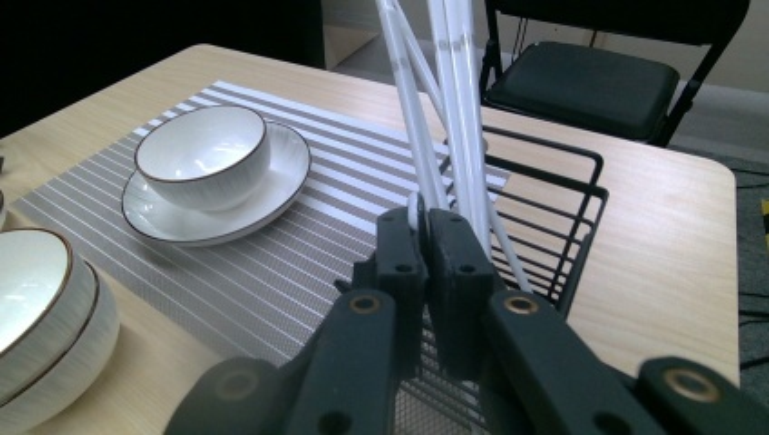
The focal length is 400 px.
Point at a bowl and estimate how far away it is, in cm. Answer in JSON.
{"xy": [202, 158], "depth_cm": 37.7}
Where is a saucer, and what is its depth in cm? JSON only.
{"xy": [185, 227], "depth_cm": 36.9}
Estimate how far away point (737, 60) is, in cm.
124.4
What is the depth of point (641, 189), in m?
0.37
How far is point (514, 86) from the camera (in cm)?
96.6
